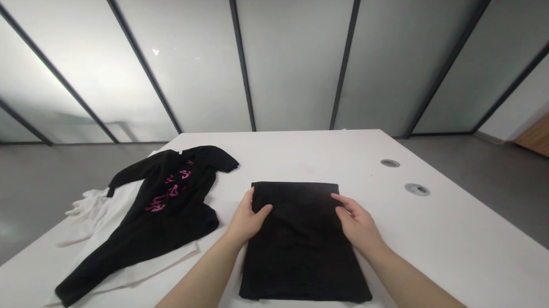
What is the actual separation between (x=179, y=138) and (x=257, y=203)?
78.8 cm

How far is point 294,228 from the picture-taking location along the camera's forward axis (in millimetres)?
433

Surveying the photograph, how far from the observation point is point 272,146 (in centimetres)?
86.5

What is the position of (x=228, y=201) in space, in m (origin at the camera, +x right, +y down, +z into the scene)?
(-0.144, 0.202, 0.558)

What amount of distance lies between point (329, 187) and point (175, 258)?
426 mm

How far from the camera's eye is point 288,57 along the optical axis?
5.660ft

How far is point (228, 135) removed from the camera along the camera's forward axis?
100.1 centimetres

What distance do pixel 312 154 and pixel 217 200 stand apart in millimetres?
467

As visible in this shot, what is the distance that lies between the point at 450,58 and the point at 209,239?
107.34 inches

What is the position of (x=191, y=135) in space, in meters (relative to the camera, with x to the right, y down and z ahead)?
(-0.491, -0.145, 1.037)

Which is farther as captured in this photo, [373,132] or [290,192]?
[373,132]

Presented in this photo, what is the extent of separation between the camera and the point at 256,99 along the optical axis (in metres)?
2.113

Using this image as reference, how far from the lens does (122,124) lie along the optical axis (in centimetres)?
261.4

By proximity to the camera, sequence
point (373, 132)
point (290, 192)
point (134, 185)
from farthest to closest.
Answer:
point (373, 132)
point (134, 185)
point (290, 192)

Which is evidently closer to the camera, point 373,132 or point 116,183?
point 116,183

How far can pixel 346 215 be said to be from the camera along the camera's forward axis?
1.302ft

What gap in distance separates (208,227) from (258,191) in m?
0.181

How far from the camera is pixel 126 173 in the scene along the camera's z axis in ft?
2.078

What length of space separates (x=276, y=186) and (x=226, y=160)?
35.7cm

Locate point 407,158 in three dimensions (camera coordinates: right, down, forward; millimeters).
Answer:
(568, 25, 744)

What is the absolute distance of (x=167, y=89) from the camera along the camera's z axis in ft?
6.701

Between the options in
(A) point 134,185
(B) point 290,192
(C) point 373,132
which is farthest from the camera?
(C) point 373,132
